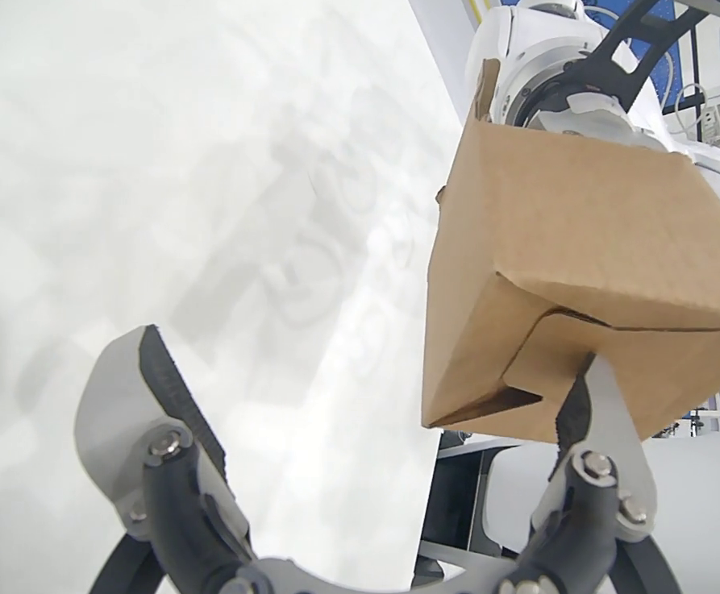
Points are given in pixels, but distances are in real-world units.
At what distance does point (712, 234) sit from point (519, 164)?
0.195 feet

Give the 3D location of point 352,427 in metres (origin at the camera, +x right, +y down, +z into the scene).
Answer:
(-0.007, 0.111, 0.323)

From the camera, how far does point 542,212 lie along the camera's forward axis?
0.343 feet

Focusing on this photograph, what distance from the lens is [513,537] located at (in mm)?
497

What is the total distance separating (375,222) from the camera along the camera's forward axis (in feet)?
1.283

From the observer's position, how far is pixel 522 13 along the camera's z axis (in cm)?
27.5

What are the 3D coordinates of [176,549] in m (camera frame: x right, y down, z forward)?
(-0.033, 0.044, 0.065)

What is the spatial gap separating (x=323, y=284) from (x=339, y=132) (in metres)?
0.143

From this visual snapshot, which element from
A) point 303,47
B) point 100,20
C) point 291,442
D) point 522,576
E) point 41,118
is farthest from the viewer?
point 303,47

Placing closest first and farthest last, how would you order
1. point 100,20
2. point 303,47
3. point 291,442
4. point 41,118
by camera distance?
point 41,118 < point 100,20 < point 291,442 < point 303,47

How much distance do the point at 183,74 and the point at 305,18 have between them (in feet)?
0.501

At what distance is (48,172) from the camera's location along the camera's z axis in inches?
7.28

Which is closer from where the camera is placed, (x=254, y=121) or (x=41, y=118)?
(x=41, y=118)

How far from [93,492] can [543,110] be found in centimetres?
30.3

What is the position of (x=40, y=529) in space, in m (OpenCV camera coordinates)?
(-0.135, 0.096, 0.153)

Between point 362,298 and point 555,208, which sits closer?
point 555,208

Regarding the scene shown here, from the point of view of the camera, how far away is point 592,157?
0.421 ft

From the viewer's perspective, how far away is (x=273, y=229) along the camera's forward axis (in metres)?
0.286

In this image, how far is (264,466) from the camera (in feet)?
0.810

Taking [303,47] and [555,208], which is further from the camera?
[303,47]

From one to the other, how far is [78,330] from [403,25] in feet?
1.627

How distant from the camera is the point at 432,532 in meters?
0.758

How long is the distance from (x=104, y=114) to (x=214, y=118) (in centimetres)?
6.8
